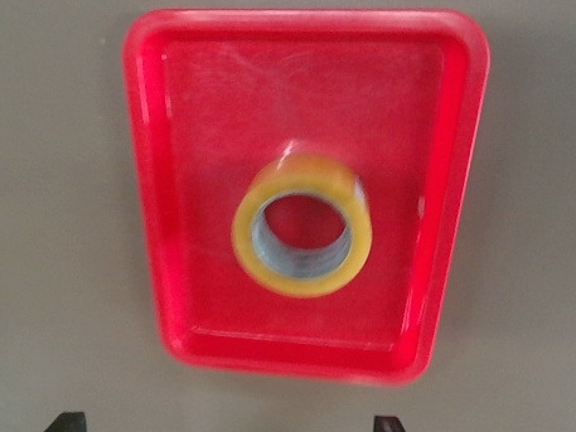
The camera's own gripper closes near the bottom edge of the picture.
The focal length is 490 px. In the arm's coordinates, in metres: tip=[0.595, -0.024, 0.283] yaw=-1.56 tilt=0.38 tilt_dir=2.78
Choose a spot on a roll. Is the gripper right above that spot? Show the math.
Roll: at (301, 227)
Spot straight below the gripper: (293, 186)
Gap right in the image: about 0.004 m
Gap up in the image: about -0.058 m
Image right, in the arm's axes = (cos(yaw), sin(yaw)) = (cos(-1.56), sin(-1.56)) = (0.011, -1.000)
Image up, in the arm's axes = (-sin(yaw), cos(yaw)) = (1.000, 0.011)
Move = gap right * image right + gap up * image up = 0.004 * (0.011, -1.000) + (-0.058) * (1.000, 0.011) = (-0.058, -0.005) m
New position = tip + move = (0.595, -0.024) + (-0.058, -0.005) = (0.537, -0.029) m
Distance to move = sqrt((-0.058)^2 + (-0.005)^2) = 0.058 m
Lined up (within 0.02 m)? 0.058 >= 0.02, so no
